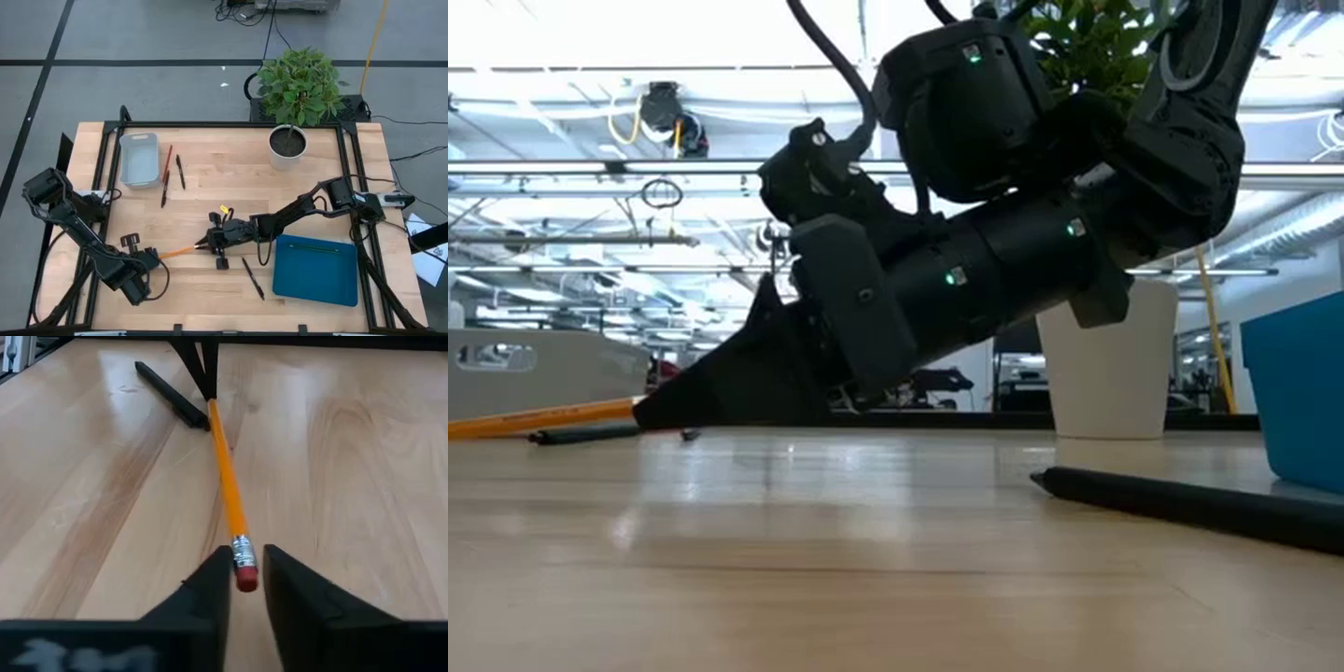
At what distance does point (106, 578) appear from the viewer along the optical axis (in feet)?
0.419

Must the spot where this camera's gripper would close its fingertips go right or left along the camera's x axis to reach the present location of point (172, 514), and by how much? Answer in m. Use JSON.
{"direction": "left", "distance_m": 0.034}

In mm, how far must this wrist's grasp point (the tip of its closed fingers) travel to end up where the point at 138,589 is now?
49

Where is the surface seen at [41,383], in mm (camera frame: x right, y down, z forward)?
(-171, -113, 276)

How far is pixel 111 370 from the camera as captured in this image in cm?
29.7

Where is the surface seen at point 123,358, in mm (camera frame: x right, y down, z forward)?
(-109, -157, 320)

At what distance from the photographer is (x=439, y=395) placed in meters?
0.250

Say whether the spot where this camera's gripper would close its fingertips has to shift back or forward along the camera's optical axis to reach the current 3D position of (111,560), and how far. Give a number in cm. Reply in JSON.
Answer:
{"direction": "forward", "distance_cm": 2.5}

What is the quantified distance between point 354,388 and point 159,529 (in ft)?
0.701

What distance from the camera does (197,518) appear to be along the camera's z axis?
153mm

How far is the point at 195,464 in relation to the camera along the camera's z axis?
18.5cm

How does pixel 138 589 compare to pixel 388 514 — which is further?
pixel 388 514

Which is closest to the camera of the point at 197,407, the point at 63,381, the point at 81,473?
the point at 81,473

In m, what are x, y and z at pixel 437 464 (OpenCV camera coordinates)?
(0.130, -0.024, 0.185)

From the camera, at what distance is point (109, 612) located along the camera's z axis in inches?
4.60

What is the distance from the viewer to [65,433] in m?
0.212

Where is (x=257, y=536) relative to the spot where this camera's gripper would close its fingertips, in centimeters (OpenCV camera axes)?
(0.8, -0.3, 3.5)

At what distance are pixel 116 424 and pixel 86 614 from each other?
0.149 meters

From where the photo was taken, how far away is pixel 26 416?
0.230 meters

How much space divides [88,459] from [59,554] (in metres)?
0.075

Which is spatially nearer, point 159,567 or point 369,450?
point 159,567

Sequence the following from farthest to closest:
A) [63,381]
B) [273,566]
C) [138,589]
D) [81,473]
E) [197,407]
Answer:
[63,381] > [197,407] > [81,473] > [138,589] > [273,566]

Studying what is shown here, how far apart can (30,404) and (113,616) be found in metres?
0.217

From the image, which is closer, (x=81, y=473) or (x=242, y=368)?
(x=81, y=473)

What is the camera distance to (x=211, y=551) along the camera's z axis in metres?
0.138

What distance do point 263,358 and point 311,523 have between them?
228mm
